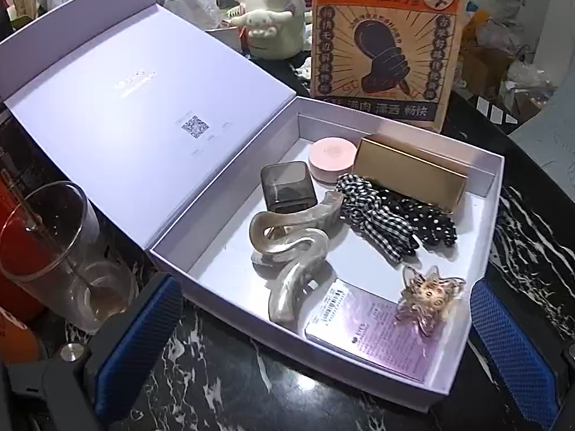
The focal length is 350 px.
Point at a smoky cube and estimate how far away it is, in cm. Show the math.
Position in the image: (288, 181)
Endpoints: (263, 193), (311, 182)
Span in the image = sqrt((311 - 263)^2 + (193 - 182)^2) = 49 px
Physical span: about 4.3 cm
Distance from the camera = focal length * physical span / span in the image = 350 * 4.3 / 49 = 30.7 cm
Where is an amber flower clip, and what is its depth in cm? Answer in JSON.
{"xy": [431, 295], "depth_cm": 22.2}
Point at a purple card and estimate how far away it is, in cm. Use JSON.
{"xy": [371, 332], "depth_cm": 22.8}
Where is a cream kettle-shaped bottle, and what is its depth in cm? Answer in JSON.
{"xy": [270, 15], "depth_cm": 47.0}
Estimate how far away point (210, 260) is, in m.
0.29
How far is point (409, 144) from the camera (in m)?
0.34
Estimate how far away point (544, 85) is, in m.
1.39
